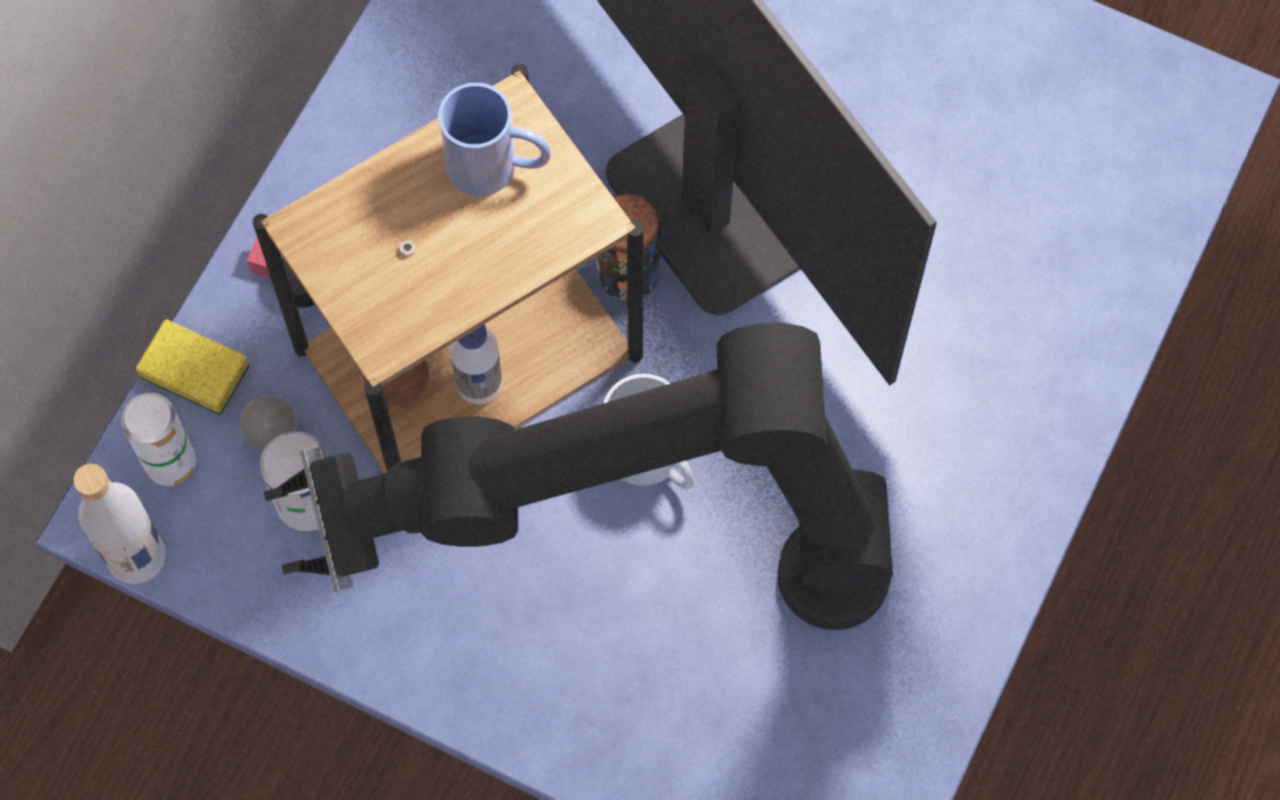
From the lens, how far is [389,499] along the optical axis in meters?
2.25

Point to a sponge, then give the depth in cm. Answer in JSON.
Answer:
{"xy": [192, 367], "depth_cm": 259.4}

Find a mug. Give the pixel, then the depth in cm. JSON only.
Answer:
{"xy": [483, 140], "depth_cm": 236.7}

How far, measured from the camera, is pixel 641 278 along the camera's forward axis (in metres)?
2.43

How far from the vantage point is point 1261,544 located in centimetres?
331.6

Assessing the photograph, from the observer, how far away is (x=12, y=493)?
3031 millimetres

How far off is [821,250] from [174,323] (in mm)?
684

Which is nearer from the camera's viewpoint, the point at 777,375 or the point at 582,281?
the point at 777,375

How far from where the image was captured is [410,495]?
223.4 centimetres

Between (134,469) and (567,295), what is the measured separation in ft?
1.58

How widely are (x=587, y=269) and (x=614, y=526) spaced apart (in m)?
0.29

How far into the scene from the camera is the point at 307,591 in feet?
8.31

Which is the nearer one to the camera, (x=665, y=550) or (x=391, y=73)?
(x=665, y=550)

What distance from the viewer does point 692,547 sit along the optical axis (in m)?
2.55

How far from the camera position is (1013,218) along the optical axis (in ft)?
8.81

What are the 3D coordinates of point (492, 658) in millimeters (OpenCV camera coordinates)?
(-147, 258, 2508)

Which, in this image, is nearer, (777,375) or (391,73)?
(777,375)

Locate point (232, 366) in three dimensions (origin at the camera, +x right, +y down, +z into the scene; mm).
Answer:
(-421, -35, 2595)

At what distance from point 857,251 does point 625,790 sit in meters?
0.57
